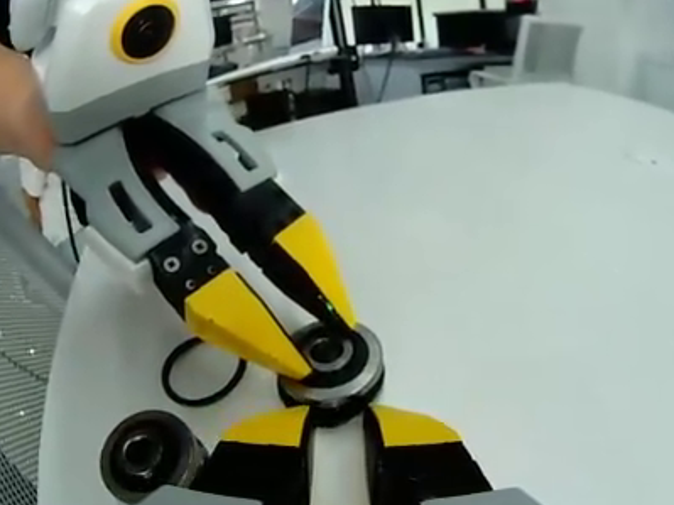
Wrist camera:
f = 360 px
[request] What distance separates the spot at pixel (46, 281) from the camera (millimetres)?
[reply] 233
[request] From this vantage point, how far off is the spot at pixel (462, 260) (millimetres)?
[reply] 202
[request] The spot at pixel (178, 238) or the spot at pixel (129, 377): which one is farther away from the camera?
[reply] spot at pixel (129, 377)
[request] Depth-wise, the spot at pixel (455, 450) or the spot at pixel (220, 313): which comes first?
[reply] spot at pixel (455, 450)
